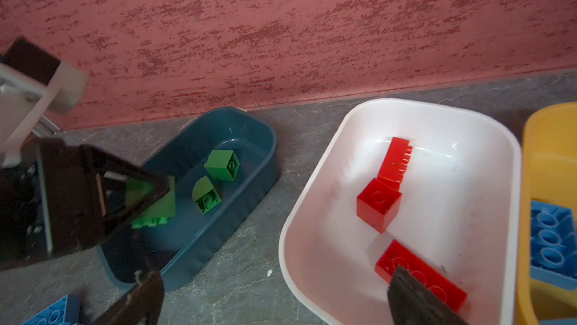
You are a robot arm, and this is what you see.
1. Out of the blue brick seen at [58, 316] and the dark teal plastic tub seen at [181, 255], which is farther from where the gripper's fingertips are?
the blue brick
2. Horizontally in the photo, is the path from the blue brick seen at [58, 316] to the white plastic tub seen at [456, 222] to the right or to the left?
right
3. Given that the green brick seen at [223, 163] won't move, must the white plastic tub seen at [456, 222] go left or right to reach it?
left
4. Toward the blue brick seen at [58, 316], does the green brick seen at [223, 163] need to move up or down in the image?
down
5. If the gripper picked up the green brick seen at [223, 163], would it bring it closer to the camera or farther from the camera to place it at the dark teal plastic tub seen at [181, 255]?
closer
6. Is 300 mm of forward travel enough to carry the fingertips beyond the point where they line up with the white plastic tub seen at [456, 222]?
yep
